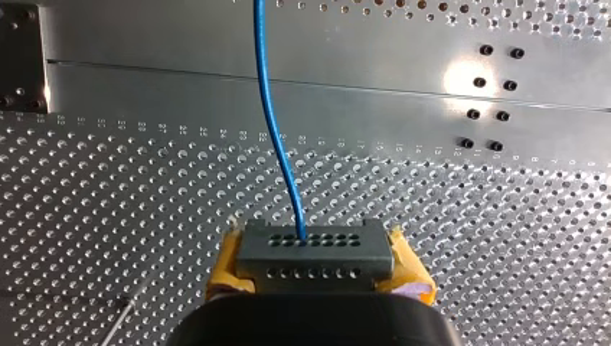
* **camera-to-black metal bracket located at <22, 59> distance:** 40.9 centimetres
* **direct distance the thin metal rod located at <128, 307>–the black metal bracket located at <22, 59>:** 27.4 centimetres
